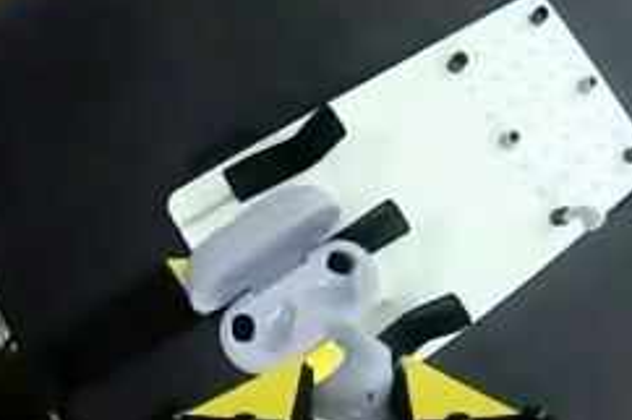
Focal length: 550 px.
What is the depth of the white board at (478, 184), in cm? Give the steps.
True size ≈ 16.1 cm
Endpoints: (408, 58), (532, 279)
Size in the image = √((532 − 408)² + (279 − 58)²) = 253 px
Depth = focal length × true size / size in the image = 550 × 16.1 / 253 = 35.0 cm
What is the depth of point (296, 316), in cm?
15.1
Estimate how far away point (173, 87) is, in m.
0.324
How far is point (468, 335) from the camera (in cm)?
31.8
